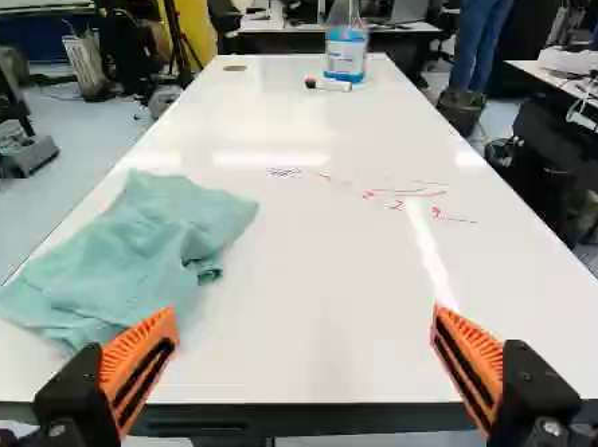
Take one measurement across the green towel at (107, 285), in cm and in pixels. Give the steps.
True size ≈ 22.9 cm
Edges: (49, 338), (216, 189)
Size in the image = sqrt((216 - 49)^2 + (338 - 189)^2) = 224 px
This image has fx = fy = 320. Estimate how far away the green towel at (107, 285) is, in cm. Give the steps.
Depth = focal length * true size / size in the image = 320 * 22.9 / 224 = 32.7 cm
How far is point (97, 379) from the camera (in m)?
0.12
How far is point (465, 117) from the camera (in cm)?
197.5
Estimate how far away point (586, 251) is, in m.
1.50
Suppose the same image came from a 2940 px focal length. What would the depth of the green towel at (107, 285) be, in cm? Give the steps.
Depth = focal length * true size / size in the image = 2940 * 22.9 / 224 = 300.6 cm
